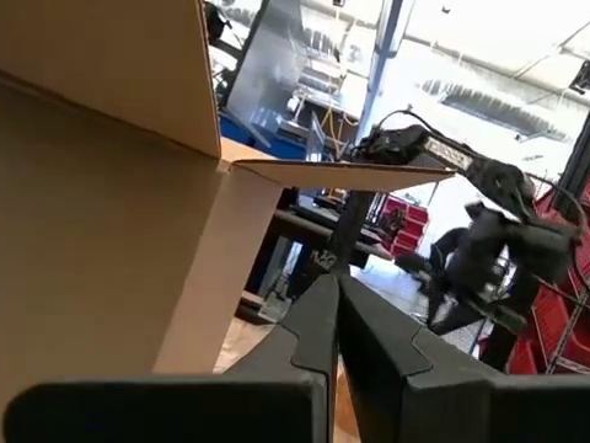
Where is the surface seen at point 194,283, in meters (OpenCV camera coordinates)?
(-0.065, 0.040, 0.260)

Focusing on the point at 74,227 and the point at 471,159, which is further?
the point at 471,159

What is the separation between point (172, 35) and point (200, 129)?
0.217 ft

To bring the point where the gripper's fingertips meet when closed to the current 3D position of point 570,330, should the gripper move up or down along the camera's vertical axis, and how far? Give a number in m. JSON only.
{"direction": "down", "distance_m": 0.460}

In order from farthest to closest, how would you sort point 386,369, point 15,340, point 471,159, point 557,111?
point 557,111, point 471,159, point 15,340, point 386,369

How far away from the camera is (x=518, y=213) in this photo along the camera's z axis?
1.659 ft

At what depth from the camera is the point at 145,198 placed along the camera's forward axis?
9.42 inches

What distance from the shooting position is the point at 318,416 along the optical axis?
3.7 centimetres

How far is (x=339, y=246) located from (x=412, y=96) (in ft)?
14.340

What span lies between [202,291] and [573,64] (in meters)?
5.037

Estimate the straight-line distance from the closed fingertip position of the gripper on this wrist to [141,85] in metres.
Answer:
0.145

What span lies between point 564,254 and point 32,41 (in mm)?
564

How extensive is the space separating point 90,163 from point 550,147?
5.148 m

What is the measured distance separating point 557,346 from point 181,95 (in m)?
2.074

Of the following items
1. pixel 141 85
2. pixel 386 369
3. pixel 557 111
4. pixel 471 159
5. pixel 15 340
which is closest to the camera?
pixel 386 369

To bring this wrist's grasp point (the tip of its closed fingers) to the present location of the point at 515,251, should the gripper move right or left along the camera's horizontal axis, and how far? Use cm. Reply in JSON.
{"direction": "right", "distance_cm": 27.3}

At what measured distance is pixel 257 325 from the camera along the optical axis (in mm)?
754

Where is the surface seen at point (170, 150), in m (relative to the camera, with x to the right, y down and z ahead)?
(-0.073, -0.042, 0.237)

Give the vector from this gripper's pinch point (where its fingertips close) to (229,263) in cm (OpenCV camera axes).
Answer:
(-6.4, 1.3, 20.2)

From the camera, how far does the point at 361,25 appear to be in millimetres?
4589

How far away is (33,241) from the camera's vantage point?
0.790ft

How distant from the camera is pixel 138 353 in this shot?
0.247 meters

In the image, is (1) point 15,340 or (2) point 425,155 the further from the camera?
(2) point 425,155

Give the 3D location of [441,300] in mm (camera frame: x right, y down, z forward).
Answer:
(200, 108, 536)

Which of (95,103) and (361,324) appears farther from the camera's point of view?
(95,103)

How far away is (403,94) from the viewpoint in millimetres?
4650

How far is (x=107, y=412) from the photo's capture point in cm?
3.5
